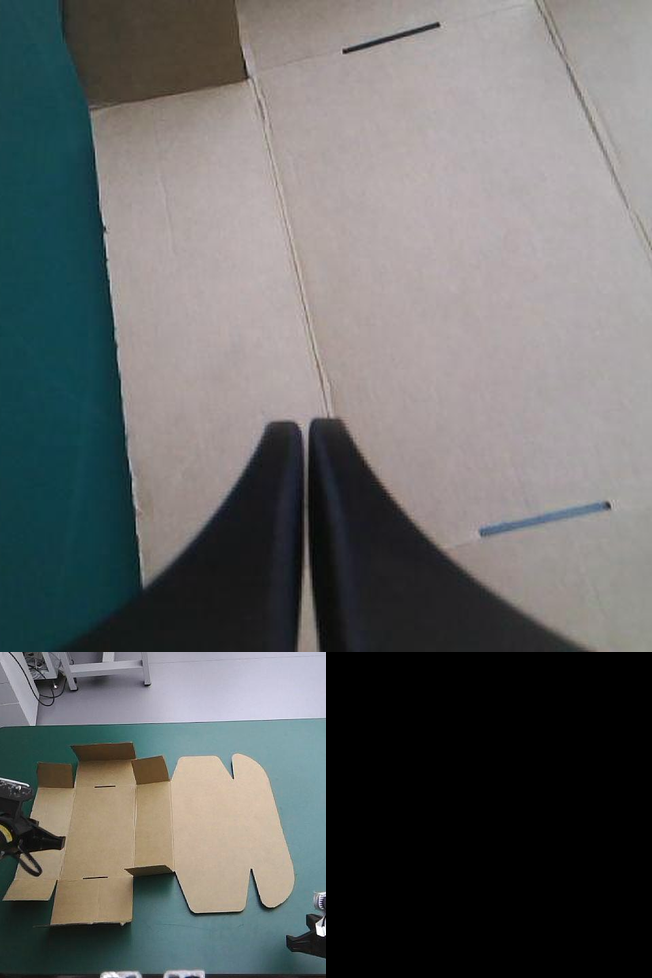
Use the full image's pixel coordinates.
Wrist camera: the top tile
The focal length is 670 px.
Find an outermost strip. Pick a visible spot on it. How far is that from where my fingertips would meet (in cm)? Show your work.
Where the fingertips would meet: at (308, 468), depth ≈ 12.0 cm
Outermost strip: at (198, 272), depth ≈ 35.6 cm
Ahead = object depth - fingertip depth = 35.6 - 12.0 = 23.6 cm
Right of the fingertips ≈ -5.5 cm
Down from the fingertips ≈ -4.2 cm
Straight-line distance = sqrt(ahead^2 + right^2 + down^2) = sqrt(23.6^2 + (-5.5)^2 + (-4.2)^2) = 24.6 cm
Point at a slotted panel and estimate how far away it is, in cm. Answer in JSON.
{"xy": [455, 272], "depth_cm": 33.8}
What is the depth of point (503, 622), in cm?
6.2
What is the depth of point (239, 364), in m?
0.338
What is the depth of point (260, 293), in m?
0.348
